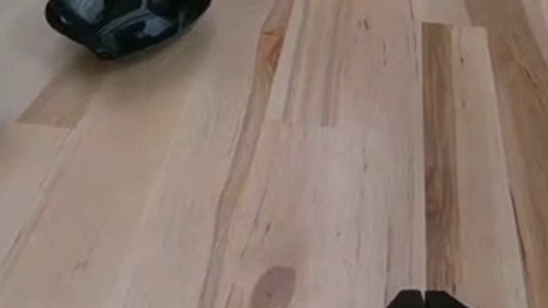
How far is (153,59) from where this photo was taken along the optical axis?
0.355m

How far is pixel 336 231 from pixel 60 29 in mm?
196

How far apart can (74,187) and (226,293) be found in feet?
0.319

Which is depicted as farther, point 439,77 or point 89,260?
point 439,77

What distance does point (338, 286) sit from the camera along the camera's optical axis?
9.23 inches

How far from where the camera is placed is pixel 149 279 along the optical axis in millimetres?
243

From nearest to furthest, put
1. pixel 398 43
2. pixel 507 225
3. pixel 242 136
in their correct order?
pixel 507 225, pixel 242 136, pixel 398 43

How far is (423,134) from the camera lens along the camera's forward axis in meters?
0.300

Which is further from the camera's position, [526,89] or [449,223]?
[526,89]

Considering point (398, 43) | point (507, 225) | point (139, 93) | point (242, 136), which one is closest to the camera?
point (507, 225)

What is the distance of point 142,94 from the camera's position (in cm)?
33.2

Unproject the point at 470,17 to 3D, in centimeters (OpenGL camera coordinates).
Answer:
(13.7, 9.6, -38.1)

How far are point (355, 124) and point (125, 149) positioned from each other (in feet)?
0.393

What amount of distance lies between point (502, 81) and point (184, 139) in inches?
7.55

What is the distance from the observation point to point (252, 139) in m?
0.303

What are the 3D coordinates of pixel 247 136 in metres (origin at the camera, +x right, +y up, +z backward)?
(-0.012, 0.009, -0.304)

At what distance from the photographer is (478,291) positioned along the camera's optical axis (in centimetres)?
22.8

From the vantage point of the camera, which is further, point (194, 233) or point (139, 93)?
point (139, 93)

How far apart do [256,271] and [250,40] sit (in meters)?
0.173

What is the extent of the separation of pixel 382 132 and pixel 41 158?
0.566ft

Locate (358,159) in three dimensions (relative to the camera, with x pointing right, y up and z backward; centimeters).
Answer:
(4.5, -0.3, -28.8)

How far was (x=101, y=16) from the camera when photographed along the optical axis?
0.372 m

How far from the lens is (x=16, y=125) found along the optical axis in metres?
0.317
